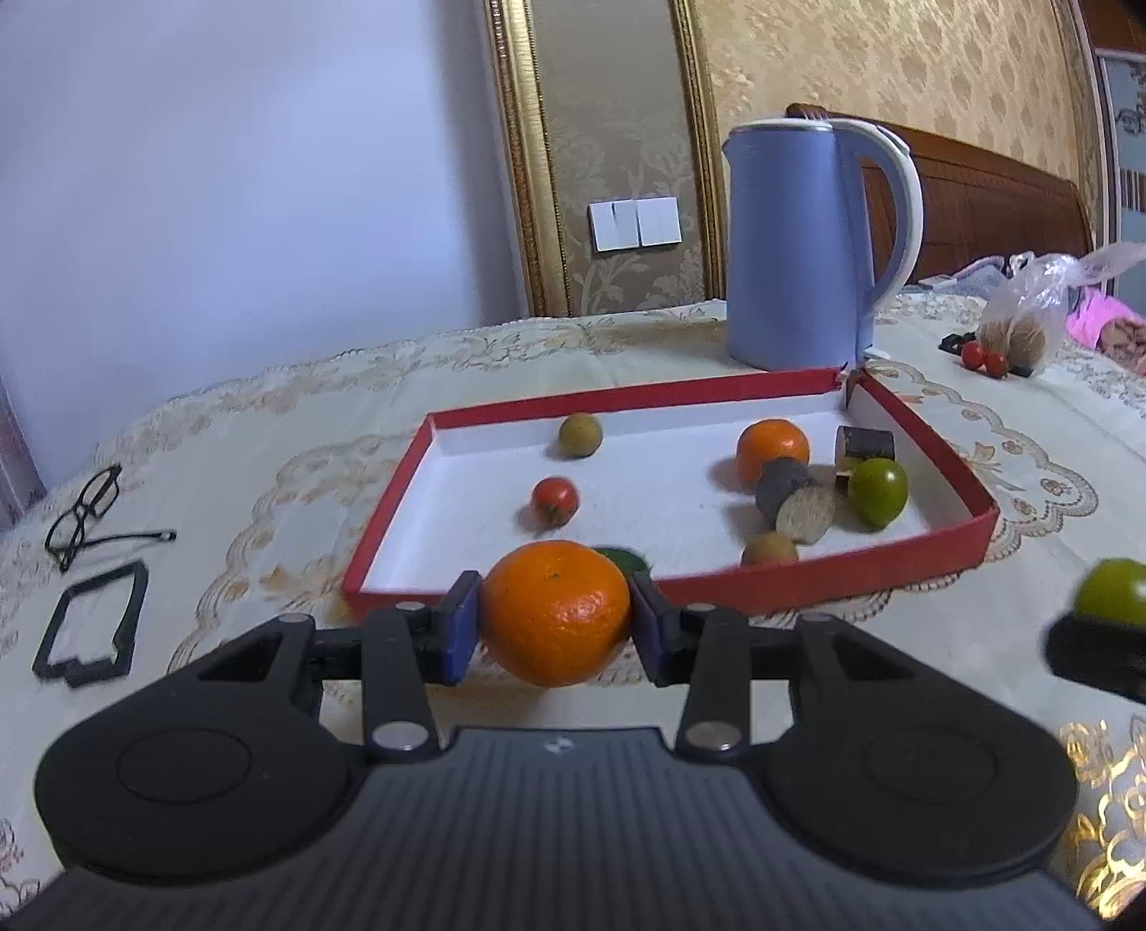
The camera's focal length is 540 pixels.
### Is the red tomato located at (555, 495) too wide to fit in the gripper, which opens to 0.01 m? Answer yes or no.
Yes.

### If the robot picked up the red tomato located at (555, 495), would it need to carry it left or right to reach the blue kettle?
right

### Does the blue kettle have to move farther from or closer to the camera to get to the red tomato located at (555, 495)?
closer

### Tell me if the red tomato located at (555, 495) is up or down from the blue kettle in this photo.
down

